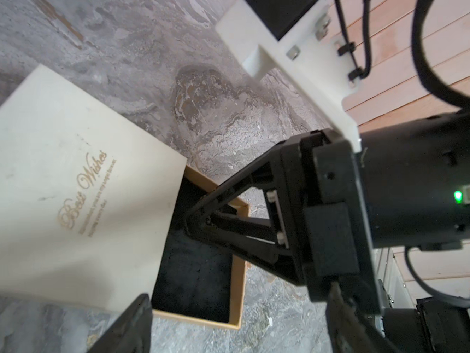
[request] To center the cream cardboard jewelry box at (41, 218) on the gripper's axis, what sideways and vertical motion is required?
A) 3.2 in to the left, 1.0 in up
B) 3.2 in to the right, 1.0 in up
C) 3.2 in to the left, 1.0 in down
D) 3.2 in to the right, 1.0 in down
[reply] A)
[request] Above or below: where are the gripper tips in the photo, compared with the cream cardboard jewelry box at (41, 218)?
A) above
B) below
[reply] B)
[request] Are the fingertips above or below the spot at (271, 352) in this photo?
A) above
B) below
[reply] A)
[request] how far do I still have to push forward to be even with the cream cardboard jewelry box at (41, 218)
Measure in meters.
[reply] 0.016 m
